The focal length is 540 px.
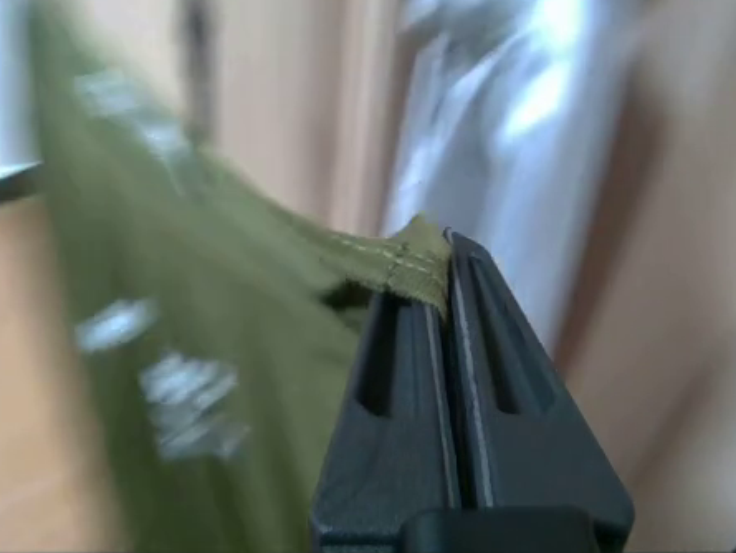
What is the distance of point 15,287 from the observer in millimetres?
1415

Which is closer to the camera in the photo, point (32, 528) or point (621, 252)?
point (621, 252)

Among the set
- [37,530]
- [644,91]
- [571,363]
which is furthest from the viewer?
[37,530]

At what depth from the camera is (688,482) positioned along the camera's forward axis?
22.67 inches

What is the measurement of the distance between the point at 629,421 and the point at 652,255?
205mm

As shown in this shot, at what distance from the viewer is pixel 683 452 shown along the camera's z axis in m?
0.565

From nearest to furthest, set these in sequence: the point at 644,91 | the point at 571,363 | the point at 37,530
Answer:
the point at 644,91, the point at 571,363, the point at 37,530

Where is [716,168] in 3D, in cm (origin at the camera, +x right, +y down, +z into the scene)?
(29.0, -9.0, 42.7)

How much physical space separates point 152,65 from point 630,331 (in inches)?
31.70

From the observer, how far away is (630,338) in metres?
0.530

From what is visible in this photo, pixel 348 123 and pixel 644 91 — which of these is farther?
pixel 348 123

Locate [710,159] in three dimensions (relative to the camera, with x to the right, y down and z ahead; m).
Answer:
(0.285, -0.097, 0.427)

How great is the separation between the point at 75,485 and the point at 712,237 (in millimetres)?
1087

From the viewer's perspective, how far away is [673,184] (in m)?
0.449

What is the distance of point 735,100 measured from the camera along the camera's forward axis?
1.317 ft

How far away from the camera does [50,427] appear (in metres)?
1.096

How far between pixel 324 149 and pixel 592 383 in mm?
432

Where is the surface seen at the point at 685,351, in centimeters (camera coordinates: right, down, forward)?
(31.4, 7.4, 51.2)

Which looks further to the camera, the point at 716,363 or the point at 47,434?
the point at 47,434

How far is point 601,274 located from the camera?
518 mm

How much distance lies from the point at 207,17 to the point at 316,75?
228 mm

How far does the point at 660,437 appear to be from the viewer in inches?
22.48

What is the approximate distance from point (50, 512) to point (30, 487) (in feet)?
0.238
